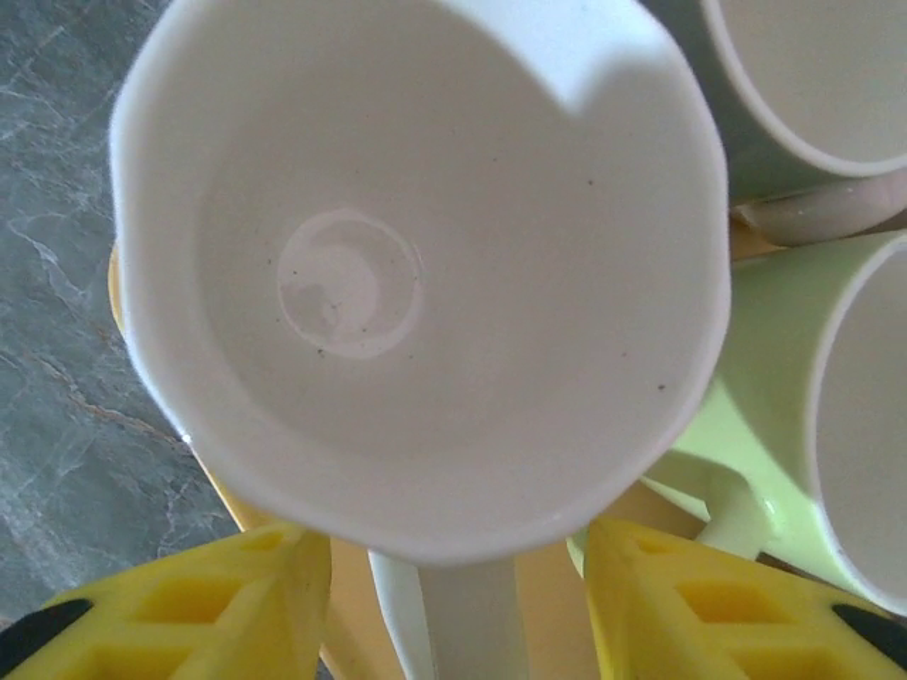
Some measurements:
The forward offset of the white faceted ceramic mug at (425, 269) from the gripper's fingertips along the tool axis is five centimetres.
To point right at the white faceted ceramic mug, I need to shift one centimetre left and three centimetres up.
